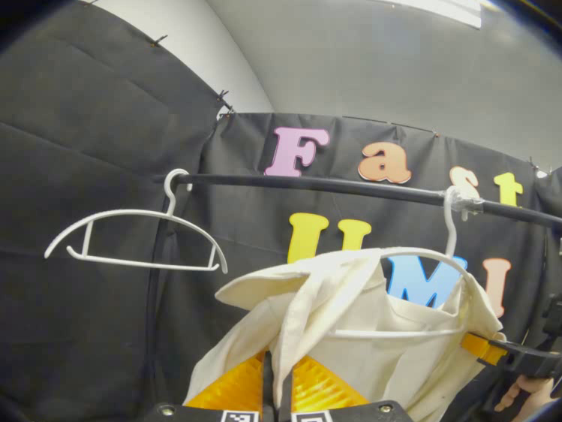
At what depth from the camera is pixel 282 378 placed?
94 millimetres

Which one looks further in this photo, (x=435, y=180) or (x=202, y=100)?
(x=202, y=100)

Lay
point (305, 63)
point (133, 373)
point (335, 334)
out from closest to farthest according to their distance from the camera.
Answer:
point (335, 334) < point (133, 373) < point (305, 63)

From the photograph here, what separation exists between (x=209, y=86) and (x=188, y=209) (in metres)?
0.935

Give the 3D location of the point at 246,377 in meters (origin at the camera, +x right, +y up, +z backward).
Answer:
(-0.018, -0.100, -0.098)

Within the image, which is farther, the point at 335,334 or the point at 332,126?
the point at 332,126

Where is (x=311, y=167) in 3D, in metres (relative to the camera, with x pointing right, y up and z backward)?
(0.140, 0.234, -1.097)

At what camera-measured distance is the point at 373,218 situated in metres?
0.935

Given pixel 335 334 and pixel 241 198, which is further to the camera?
pixel 241 198

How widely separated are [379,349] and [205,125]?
1393 millimetres

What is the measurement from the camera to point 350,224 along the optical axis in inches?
36.68

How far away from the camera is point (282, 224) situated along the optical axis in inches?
39.27

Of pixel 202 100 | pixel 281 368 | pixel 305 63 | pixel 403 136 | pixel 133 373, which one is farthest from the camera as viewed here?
pixel 305 63

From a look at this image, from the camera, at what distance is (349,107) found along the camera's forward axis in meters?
2.454

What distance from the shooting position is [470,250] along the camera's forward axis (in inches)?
29.61

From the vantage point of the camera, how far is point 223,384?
89mm

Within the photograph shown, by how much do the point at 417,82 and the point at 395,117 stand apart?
0.639 metres

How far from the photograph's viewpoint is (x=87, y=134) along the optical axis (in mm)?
630

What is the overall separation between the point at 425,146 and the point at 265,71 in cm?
203.9

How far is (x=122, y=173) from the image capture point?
80.0 cm

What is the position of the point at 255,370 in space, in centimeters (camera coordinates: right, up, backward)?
(-1.4, -10.1, -10.6)

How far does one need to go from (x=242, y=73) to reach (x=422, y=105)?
184.3 cm

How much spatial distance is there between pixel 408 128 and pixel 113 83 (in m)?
1.410
